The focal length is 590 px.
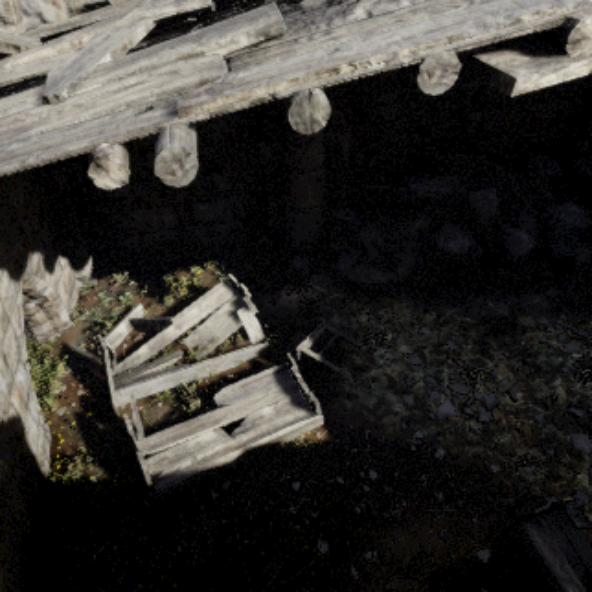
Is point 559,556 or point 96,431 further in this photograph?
point 96,431

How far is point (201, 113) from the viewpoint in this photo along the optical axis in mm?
4028

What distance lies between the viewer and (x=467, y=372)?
778 cm

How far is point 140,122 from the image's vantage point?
413cm

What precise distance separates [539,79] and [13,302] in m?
5.92

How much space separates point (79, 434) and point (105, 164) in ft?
15.8

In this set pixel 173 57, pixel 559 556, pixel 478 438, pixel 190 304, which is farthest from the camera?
pixel 190 304

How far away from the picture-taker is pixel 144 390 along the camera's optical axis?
7.76m

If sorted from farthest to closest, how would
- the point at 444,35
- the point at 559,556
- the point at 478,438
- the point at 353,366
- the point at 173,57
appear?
the point at 353,366 → the point at 478,438 → the point at 559,556 → the point at 173,57 → the point at 444,35

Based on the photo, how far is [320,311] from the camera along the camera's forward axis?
8.78 metres

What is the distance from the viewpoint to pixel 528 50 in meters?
4.31

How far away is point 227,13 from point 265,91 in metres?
2.21

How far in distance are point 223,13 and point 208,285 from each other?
456cm

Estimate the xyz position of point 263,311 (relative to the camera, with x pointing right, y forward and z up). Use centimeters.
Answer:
(-52, 889, -24)

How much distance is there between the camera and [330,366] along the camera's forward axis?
7452 millimetres

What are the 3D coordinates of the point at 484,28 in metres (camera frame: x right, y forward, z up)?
(1.24, 4.06, 1.79)

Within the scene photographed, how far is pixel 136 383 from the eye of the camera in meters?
7.72

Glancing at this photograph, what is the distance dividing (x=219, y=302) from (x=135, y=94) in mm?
4466

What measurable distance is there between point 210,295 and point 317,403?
252 centimetres

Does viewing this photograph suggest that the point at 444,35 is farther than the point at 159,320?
No

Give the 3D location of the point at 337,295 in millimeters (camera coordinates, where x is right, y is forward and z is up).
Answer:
(585, 8975, 14)

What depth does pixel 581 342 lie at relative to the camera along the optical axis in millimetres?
8035
